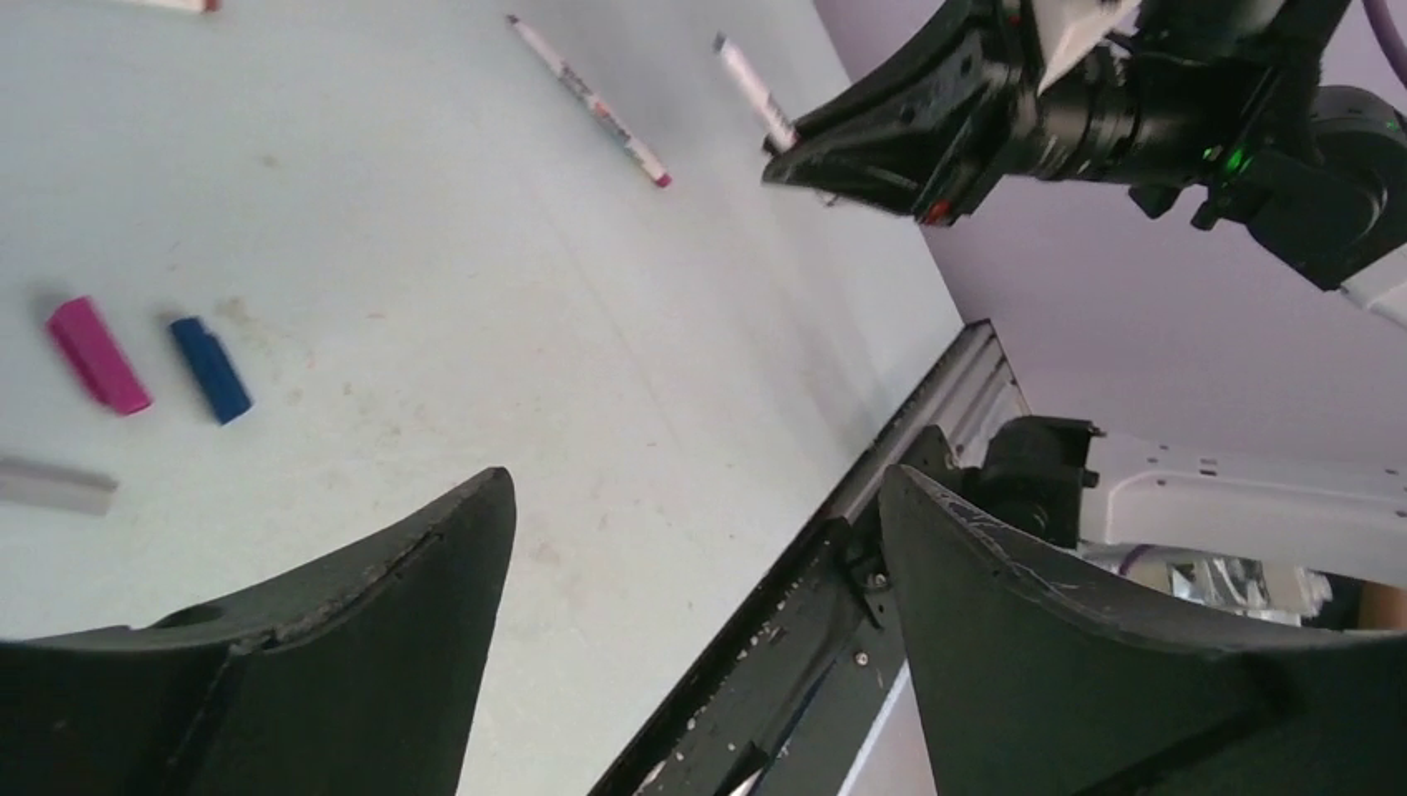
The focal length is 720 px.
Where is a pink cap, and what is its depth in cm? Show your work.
Pixel: (75, 324)
Opposite edges: (63, 304), (129, 413)
Span in pixels = √((129 - 63)² + (413 - 304)²) = 127 px
Real span ≈ 4.2 cm
Distance = focal length × real span / span in pixels = 720 × 4.2 / 127 = 23.8 cm
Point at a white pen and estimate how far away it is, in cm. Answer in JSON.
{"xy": [569, 78], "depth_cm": 42.8}
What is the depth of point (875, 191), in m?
0.36
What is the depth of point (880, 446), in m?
0.59
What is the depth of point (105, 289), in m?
0.26
